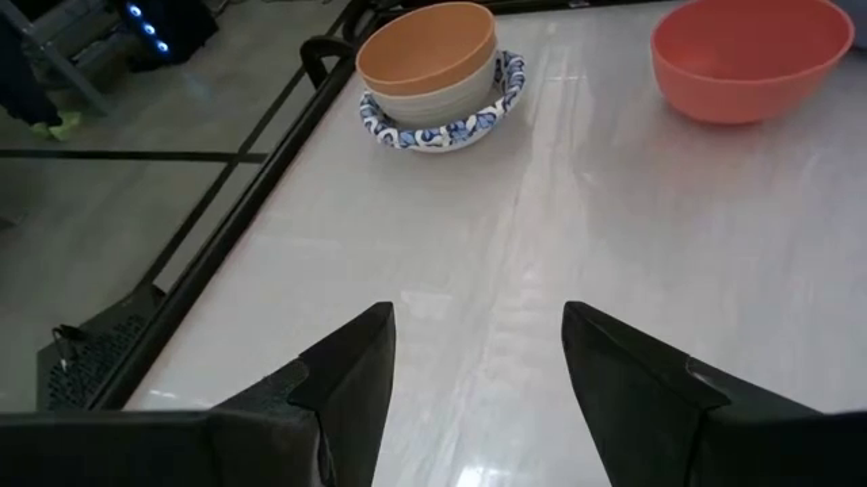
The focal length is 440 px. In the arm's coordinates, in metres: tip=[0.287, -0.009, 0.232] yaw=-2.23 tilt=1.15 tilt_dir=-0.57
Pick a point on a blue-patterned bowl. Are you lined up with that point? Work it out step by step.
Blue-patterned bowl: at (440, 140)
Where the gripper would land if lowered vertically: below the picture
Offset right in the picture ≈ -0.039 m
Offset up in the picture ≈ 0.353 m
Picture right, in the arm's axes = (cos(yaw), sin(yaw)) = (cos(-2.23), sin(-2.23)) = (-0.612, -0.790)
Picture up, in the arm's axes = (-sin(yaw), cos(yaw)) = (0.790, -0.612)
Move = offset right * picture right + offset up * picture up = -0.039 * (-0.612, -0.790) + 0.353 * (0.790, -0.612) = (0.303, -0.185) m
New position = tip + move = (0.287, -0.009) + (0.303, -0.185) = (0.590, -0.194) m
Length of the move = sqrt(0.303^2 + (-0.185)^2) = 0.355 m
Lined up (within 0.02 m)? 0.355 >= 0.02, so no
